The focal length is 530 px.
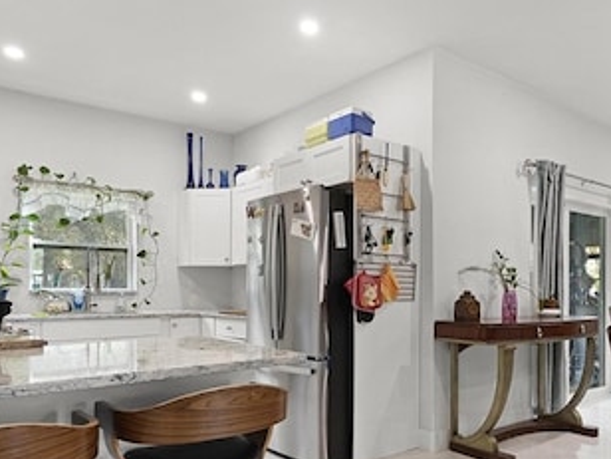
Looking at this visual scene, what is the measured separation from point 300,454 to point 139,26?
3.03 metres

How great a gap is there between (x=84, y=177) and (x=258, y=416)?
4274mm

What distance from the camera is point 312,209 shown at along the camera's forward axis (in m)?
3.54

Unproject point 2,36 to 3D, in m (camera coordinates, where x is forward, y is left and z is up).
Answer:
(4.06, 2.02, 1.27)

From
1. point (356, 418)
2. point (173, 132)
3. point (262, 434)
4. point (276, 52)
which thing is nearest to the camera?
point (262, 434)

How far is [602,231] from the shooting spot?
552 centimetres

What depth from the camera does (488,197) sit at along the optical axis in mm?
4211

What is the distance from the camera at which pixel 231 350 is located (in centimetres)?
199

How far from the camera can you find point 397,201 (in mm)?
3750

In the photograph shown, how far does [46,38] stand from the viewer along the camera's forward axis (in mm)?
4066

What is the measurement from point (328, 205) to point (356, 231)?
0.81ft

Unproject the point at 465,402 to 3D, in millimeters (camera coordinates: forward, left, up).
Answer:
(3824, -1228, -1319)

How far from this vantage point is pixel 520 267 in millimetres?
4409

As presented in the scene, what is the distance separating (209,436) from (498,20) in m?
3.22

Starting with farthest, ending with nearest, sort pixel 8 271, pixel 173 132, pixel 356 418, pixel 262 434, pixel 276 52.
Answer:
pixel 173 132 > pixel 8 271 > pixel 276 52 > pixel 356 418 > pixel 262 434

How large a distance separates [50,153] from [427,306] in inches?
142

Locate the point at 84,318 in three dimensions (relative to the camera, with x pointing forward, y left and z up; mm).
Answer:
(4681, 1846, -786)

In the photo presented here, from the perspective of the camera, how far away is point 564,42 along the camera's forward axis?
12.4 ft

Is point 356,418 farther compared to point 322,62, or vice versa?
point 322,62

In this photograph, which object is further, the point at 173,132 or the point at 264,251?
the point at 173,132

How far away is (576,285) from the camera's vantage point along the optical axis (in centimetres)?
524

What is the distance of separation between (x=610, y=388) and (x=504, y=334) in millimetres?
2941

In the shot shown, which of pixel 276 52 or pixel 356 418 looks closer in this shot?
pixel 356 418
